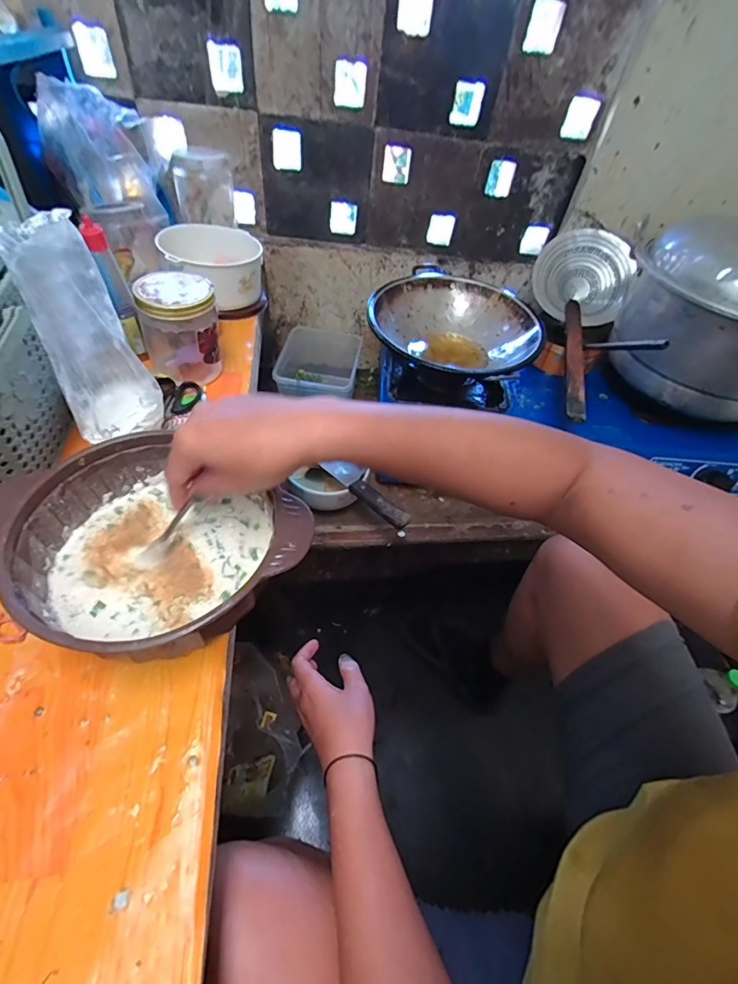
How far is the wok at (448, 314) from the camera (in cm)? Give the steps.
Edges: (368, 298), (539, 353)
Physical span ≈ 33.8 cm
Span in pixels = sqrt((539 - 368)^2 + (353 - 298)^2) = 180 px
Focal length ≈ 440 px
Depth = focal length * physical span / span in pixels = 440 * 33.8 / 180 = 82.6 cm
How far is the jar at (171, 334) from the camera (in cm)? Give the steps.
Edges: (177, 271), (177, 383)
Physical span ≈ 14.1 cm
Span in pixels = 383 - 271 = 112 px
Depth = focal length * physical span / span in pixels = 440 * 14.1 / 112 = 55.4 cm
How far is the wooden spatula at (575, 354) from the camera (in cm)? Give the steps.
Edges: (573, 300), (576, 422)
Physical span ≈ 22.7 cm
Span in pixels = sqrt((576 - 573)^2 + (422 - 300)^2) = 122 px
Depth = focal length * physical span / span in pixels = 440 * 22.7 / 122 = 81.9 cm
